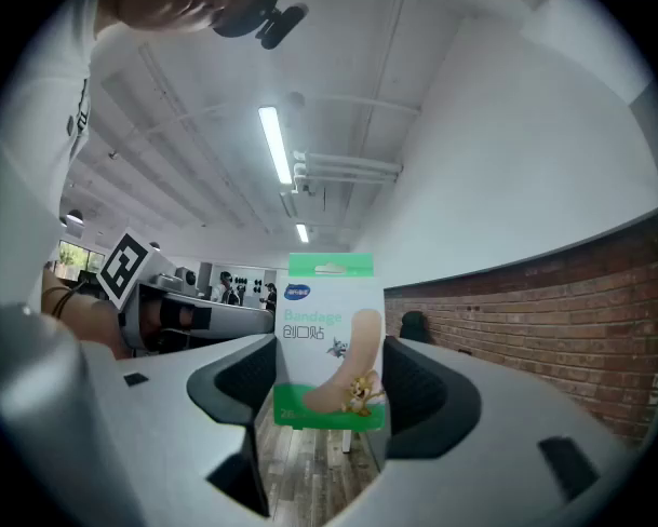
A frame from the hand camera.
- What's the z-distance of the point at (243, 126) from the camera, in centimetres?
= 176.5
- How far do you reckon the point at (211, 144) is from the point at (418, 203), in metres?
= 3.255
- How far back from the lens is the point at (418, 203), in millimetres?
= 1433
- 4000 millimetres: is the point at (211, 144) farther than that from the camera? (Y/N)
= N
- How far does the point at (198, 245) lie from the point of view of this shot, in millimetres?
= 5175
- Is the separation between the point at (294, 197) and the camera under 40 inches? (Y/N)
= N
